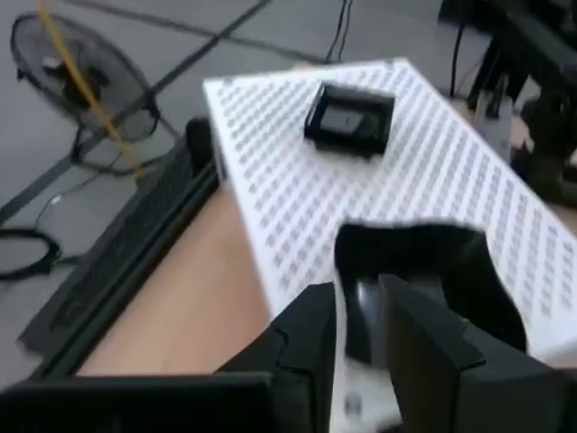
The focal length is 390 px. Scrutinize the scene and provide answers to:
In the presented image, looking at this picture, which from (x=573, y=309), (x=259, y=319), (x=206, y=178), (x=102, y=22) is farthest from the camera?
(x=102, y=22)

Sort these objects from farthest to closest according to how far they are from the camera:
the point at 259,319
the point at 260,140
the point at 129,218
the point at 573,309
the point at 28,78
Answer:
the point at 28,78 > the point at 129,218 > the point at 259,319 > the point at 260,140 > the point at 573,309

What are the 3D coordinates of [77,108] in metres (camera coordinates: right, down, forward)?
(-0.808, -0.414, 1.552)

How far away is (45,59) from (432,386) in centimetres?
167.4

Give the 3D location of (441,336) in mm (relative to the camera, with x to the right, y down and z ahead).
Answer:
(27, 21, 67)

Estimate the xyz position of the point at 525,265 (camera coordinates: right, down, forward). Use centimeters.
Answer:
(15.3, 3.1, 23.8)

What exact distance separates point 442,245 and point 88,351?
300 millimetres

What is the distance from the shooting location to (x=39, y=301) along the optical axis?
1.291 m

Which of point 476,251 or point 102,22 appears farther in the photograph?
point 102,22

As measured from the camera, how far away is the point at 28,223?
5.027 feet

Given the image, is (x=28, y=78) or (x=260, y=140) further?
(x=28, y=78)

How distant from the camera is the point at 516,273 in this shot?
0.764 ft

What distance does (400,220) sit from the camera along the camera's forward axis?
257mm

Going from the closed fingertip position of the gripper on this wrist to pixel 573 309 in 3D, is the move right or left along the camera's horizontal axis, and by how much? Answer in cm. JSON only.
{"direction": "right", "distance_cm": 15.4}

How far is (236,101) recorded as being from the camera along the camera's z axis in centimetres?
34.9

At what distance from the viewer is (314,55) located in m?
2.440

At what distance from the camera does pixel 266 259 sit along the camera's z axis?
237mm

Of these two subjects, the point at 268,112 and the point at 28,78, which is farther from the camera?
the point at 28,78

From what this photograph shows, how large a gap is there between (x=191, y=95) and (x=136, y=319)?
6.273 ft

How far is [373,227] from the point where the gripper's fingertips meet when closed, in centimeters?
12.7

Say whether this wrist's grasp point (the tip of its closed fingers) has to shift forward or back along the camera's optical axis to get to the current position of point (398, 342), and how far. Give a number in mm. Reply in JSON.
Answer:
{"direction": "back", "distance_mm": 24}

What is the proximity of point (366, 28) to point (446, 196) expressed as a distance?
111.85 inches

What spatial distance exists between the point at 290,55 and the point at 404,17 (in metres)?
1.113

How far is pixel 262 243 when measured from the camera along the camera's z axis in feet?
0.804

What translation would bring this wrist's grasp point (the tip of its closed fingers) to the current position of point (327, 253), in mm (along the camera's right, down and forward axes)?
(6, 2, 131)

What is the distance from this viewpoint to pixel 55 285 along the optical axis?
132.9 centimetres

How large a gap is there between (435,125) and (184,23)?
272.1 cm
